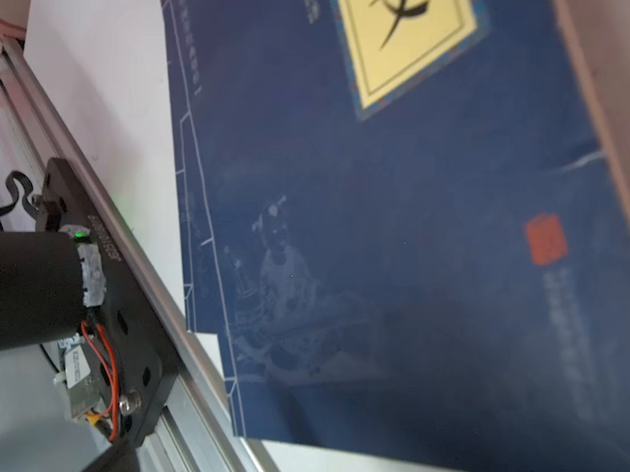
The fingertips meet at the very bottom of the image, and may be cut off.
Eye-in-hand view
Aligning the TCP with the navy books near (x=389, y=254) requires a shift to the right.
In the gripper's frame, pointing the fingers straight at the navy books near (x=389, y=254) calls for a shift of 1.5 cm to the right and 4.3 cm up.
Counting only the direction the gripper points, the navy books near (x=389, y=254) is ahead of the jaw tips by 2.0 cm.
